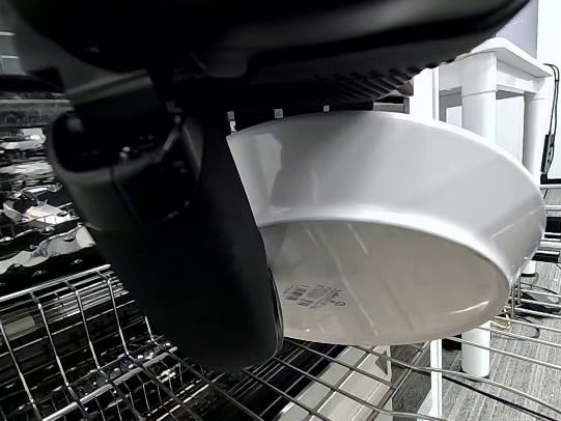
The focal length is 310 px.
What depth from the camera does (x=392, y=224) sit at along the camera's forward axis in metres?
0.090

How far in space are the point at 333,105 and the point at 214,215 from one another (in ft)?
0.172

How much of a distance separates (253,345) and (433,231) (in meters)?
0.062

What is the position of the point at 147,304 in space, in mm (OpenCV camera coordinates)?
(-32, 22, 74)

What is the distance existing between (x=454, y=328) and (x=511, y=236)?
0.057 m

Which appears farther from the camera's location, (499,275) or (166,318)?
(499,275)

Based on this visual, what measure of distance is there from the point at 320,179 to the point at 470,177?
0.046m

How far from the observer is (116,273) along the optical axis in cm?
6.8

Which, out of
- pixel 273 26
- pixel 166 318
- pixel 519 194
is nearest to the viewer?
pixel 273 26

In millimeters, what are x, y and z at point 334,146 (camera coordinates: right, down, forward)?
(15, -18, 91)

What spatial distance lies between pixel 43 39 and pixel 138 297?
0.053 m

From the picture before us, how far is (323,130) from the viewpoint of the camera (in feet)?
0.302

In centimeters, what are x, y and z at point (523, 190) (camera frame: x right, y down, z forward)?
(8.2, -0.7, 10.9)

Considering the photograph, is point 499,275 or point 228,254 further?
point 499,275

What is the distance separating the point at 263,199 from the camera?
0.091m

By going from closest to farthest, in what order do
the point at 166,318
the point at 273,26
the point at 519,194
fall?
the point at 273,26 < the point at 166,318 < the point at 519,194

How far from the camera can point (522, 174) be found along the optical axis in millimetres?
109

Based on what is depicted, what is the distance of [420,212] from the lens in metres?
0.093

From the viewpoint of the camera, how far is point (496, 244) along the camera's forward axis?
108 millimetres

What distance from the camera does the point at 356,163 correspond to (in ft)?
0.300

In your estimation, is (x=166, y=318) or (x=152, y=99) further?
(x=166, y=318)

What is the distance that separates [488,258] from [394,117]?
0.200ft

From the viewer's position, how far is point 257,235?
76 millimetres
